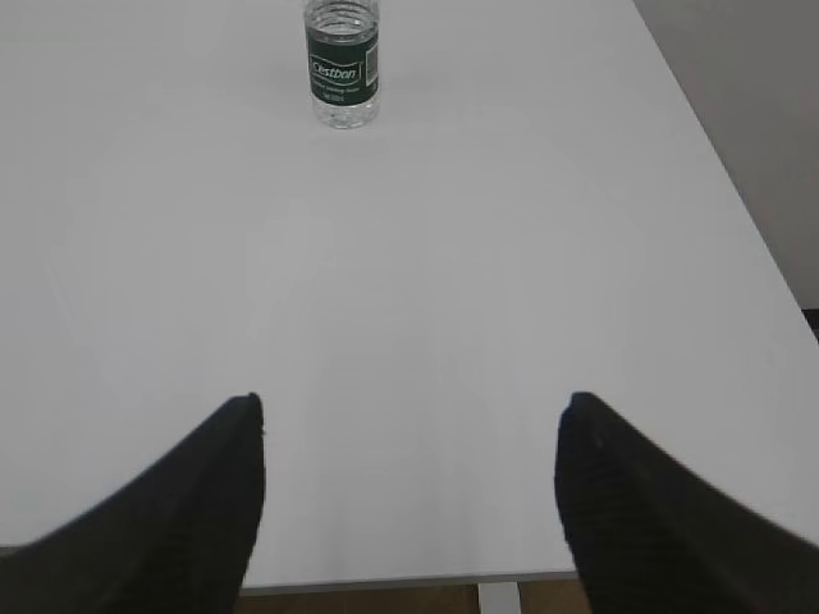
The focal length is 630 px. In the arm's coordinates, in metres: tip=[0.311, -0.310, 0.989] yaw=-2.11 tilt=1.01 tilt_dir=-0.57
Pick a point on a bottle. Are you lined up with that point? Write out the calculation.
Bottle: pixel (342, 26)
Going straight down, the gripper lands at: (380, 592)
Offset right in the image ≈ -0.031 m
Offset up in the image ≈ 0.379 m
Image right, in the arm's axes = (cos(yaw), sin(yaw)) = (cos(-2.11), sin(-2.11)) = (-0.513, -0.858)
Image up, in the arm's axes = (-sin(yaw), cos(yaw)) = (0.858, -0.513)
Move = offset right × image right + offset up × image up = -0.031 × (-0.513, -0.858) + 0.379 × (0.858, -0.513) = (0.341, -0.168) m
New position = tip + move = (0.311, -0.310) + (0.341, -0.168) = (0.652, -0.478) m
Length of the move = √(0.341² + (-0.168)²) = 0.380 m
Lined up (within 0.02 m)? 0.380 ≥ 0.02, so no
